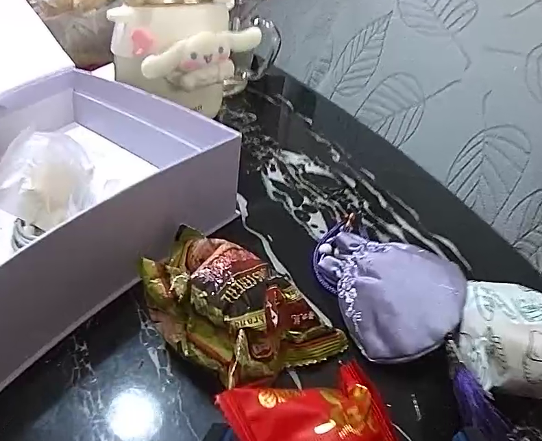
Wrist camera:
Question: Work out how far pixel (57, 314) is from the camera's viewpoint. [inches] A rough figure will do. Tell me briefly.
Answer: The camera is separated from pixel (57, 314) by 7 in.

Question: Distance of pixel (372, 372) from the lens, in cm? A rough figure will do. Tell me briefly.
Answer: Looking through the camera, pixel (372, 372) is about 19 cm away.

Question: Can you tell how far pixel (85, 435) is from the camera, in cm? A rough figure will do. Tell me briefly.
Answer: Measured from the camera, pixel (85, 435) is 15 cm away.

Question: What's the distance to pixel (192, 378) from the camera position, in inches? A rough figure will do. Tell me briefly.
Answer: Relative to the camera, pixel (192, 378) sits at a depth of 7 in.

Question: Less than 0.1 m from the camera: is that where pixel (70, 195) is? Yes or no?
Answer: No.

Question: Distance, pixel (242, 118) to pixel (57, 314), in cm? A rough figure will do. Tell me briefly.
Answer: Straight-line distance, pixel (242, 118) to pixel (57, 314): 27 cm.

